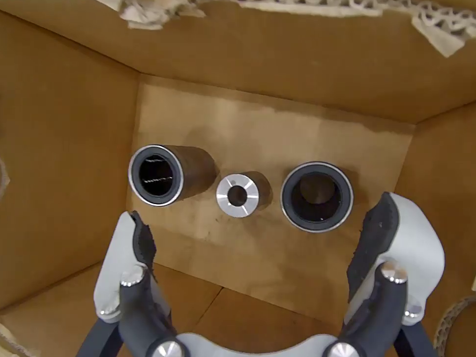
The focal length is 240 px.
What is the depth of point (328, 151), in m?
0.224
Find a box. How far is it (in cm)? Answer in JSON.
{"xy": [459, 111], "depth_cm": 13.5}
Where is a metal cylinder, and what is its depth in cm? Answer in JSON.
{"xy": [163, 174], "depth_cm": 21.7}
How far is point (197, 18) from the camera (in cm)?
10.3
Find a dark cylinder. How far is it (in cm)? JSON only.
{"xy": [316, 192], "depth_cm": 22.3}
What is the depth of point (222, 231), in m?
0.262
